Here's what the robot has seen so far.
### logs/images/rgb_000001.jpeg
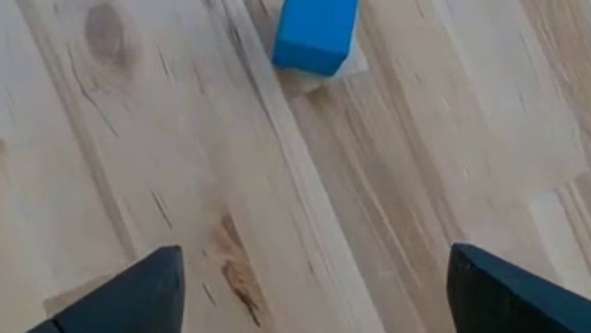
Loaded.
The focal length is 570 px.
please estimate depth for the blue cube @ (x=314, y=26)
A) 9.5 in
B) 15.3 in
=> A
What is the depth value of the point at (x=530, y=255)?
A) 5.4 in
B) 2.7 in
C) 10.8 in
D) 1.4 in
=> C
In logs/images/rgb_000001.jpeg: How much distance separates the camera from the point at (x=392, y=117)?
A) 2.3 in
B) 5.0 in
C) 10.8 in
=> C
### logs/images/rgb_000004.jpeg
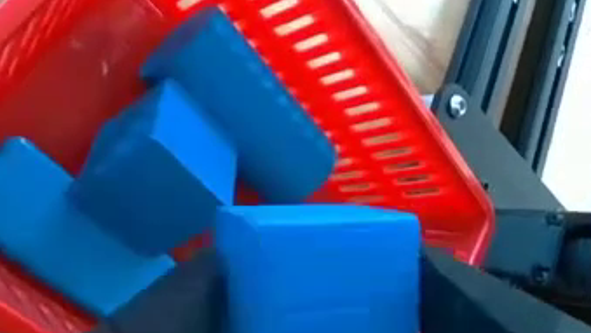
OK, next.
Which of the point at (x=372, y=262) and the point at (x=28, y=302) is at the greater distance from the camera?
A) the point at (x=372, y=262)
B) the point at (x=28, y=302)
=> B
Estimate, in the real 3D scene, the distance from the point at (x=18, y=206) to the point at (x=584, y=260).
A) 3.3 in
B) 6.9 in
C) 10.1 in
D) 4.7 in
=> B
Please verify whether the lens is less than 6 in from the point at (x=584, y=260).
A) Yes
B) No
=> B
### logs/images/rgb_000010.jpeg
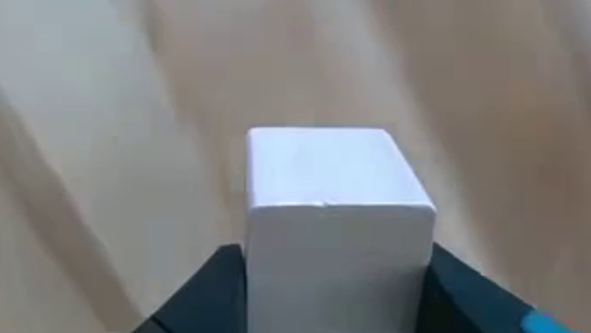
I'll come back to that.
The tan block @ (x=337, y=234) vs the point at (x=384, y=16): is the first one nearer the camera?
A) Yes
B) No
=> A
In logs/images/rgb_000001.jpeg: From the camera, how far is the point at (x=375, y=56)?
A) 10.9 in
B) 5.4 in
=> A
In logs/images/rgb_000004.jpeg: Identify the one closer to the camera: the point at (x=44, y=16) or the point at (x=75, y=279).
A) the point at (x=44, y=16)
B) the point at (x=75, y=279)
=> A
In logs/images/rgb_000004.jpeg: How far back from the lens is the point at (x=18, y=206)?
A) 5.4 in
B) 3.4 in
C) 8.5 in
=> A
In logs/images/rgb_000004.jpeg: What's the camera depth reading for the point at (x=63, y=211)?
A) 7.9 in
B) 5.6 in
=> B
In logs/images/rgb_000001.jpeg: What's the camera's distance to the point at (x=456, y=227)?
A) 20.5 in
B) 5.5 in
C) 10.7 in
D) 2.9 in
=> C
